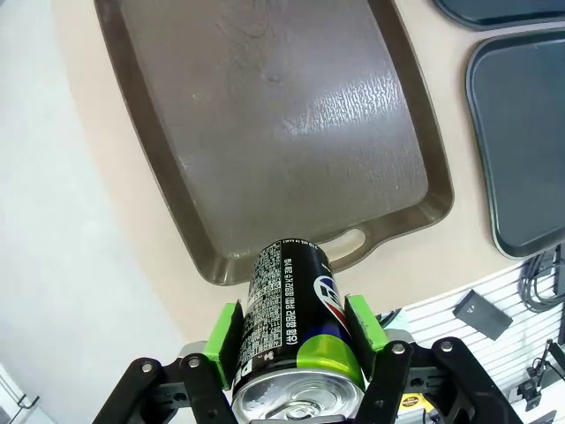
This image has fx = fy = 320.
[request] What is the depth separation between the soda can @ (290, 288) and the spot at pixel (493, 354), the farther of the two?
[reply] 42.2 centimetres
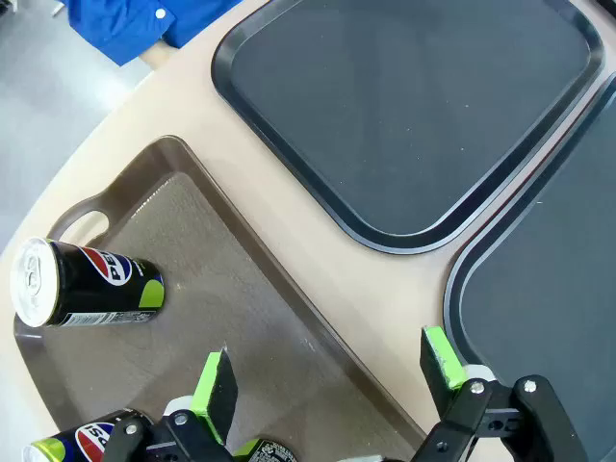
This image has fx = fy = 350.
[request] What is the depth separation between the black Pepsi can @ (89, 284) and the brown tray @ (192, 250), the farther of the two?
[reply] 8.9 centimetres
